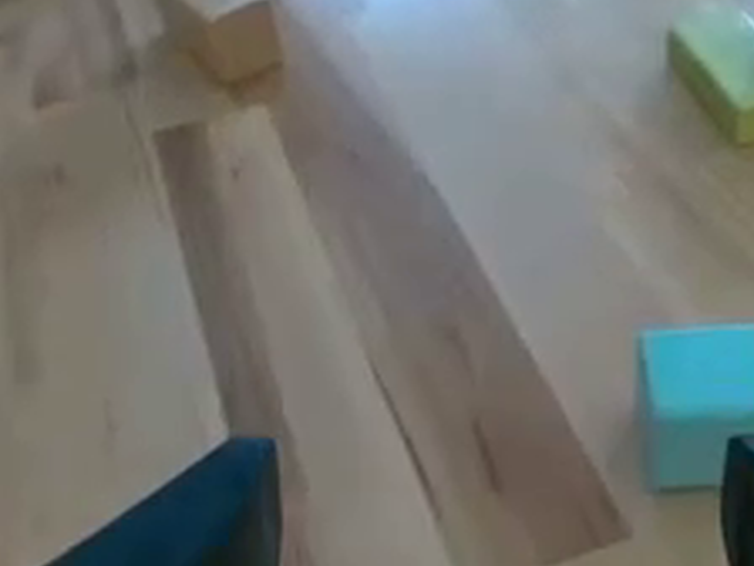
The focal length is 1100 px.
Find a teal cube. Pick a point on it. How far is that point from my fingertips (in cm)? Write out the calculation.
Where the fingertips would meet: at (517, 479), depth ≈ 10.9 cm
Teal cube: at (708, 399), depth ≈ 25.4 cm
Forward = object depth − fingertip depth = 25.4 − 10.9 = 14.5 cm
Right of the fingertips ≈ 5.8 cm
Down from the fingertips ≈ 0.6 cm
Distance = √(forward² + right² + down²) = √(14.5² + 5.8² + 0.6²) = 15.6 cm
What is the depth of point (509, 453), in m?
0.287
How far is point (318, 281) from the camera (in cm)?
34.2
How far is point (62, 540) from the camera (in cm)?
28.1
